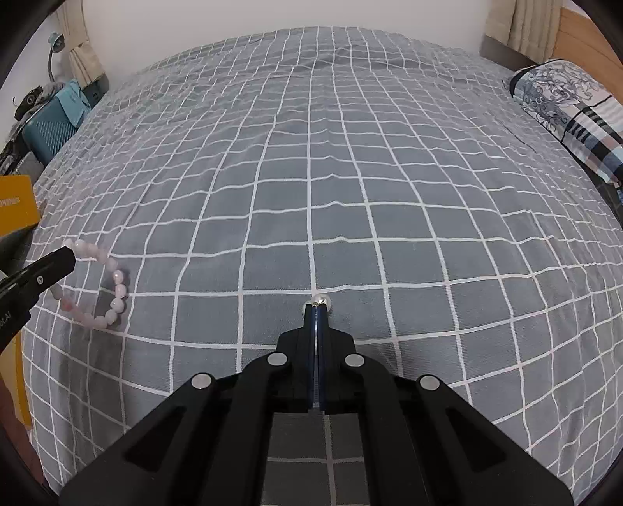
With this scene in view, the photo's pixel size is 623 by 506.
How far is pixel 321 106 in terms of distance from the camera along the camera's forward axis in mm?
334

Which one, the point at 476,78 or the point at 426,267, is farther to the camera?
the point at 476,78

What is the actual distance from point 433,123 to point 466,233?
0.231m

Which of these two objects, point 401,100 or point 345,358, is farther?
point 401,100

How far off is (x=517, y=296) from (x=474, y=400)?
90 millimetres

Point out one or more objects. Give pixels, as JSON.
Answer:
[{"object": "pink bead bracelet", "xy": [102, 289]}]

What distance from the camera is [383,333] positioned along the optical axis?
0.138m

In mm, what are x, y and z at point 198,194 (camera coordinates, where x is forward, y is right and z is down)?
(213, -119, -59)

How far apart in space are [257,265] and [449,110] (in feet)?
1.431

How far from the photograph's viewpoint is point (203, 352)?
0.434ft

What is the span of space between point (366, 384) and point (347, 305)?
8.5cm

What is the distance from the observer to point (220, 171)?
0.231 metres

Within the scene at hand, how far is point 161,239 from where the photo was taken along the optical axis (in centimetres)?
18.1

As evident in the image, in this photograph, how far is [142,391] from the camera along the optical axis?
0.371 ft

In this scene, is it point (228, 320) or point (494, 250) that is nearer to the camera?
point (228, 320)

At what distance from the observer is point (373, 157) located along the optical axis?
0.245 meters

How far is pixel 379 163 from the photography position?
0.771ft

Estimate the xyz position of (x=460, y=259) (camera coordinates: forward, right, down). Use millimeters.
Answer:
(163, 111, 4)
